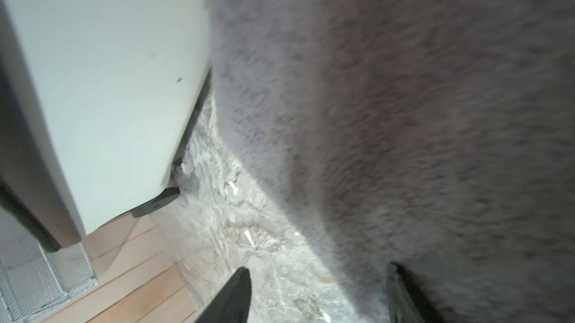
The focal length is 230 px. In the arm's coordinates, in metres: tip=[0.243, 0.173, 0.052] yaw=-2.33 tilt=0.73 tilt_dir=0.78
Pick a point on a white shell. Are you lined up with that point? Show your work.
White shell: at (108, 68)
Where the gripper would land if lowered vertically: (359, 229)
Offset right in the picture ≈ -0.093 m
Offset up in the picture ≈ 0.072 m
Picture right, in the arm's axes = (cos(yaw), sin(yaw)) = (cos(-2.33), sin(-2.33)) = (-0.688, -0.725)
Picture up, in the arm's axes = (-sin(yaw), cos(yaw)) = (0.725, -0.688)
Move = offset right × picture right + offset up × picture up = -0.093 × (-0.688, -0.725) + 0.072 × (0.725, -0.688) = (0.116, 0.018) m
New position = tip + move = (0.243, 0.173) + (0.116, 0.018) = (0.359, 0.191) m
Length of the move = √(0.116² + 0.018²) = 0.117 m
Lined up (within 0.02 m)? 0.117 ≥ 0.02, so no
